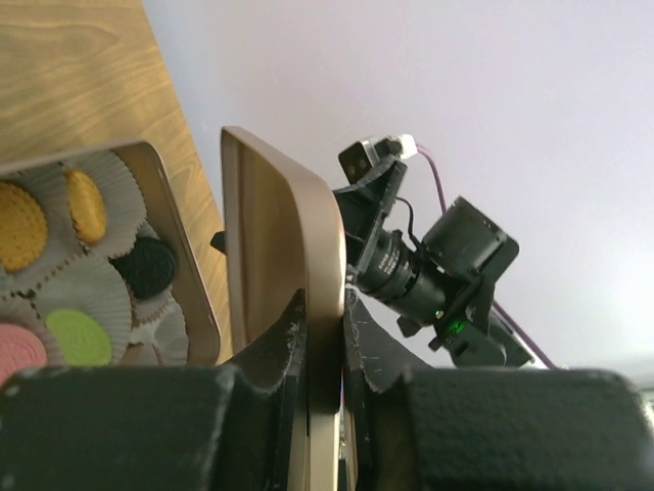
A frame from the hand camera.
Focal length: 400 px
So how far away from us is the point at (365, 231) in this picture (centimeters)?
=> 28.8 centimeters
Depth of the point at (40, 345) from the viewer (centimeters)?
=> 20.7 centimeters
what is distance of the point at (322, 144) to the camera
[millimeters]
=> 553 millimeters
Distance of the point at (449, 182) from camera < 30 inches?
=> Yes
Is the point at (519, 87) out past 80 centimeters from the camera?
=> No
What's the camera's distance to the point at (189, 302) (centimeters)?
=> 33.5 centimeters
